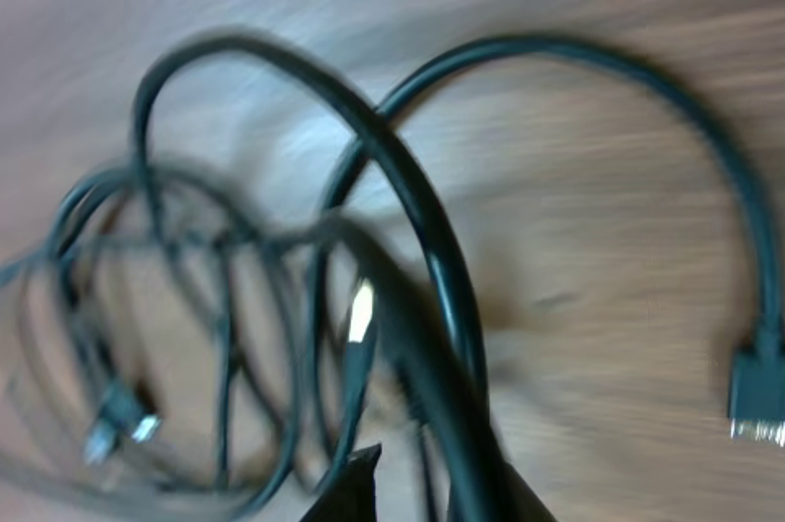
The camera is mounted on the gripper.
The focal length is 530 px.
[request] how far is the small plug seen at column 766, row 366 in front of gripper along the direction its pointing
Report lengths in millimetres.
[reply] 43
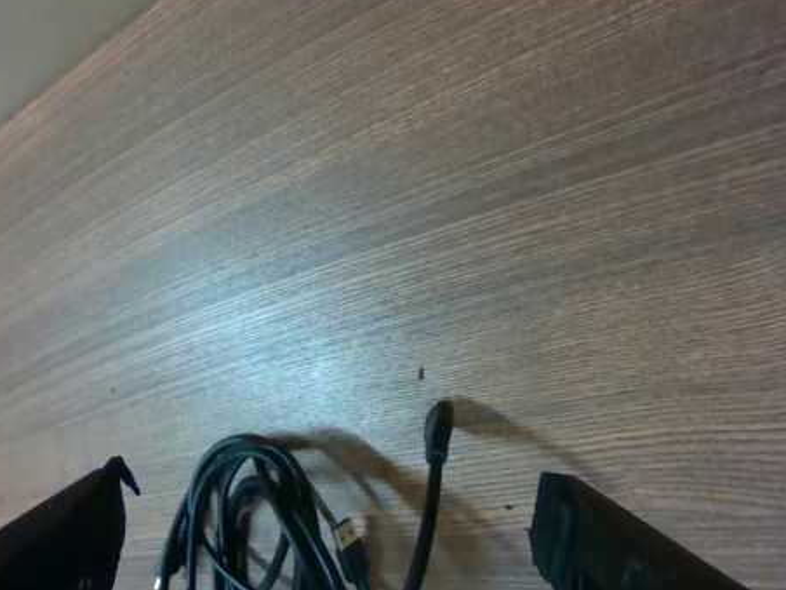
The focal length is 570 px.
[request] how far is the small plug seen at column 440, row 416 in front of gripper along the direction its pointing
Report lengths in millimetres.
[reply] 159
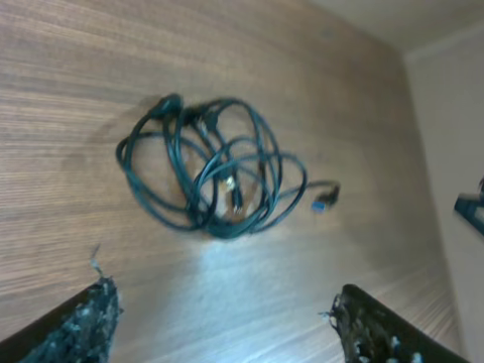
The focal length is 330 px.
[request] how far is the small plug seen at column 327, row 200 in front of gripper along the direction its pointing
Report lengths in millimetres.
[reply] 359
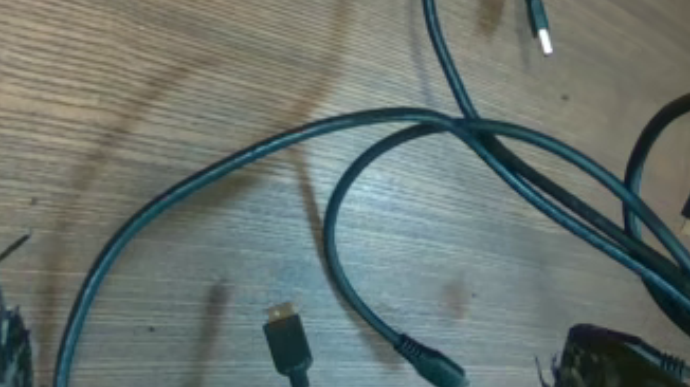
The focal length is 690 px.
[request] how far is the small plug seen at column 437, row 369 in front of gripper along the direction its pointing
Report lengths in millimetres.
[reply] 170
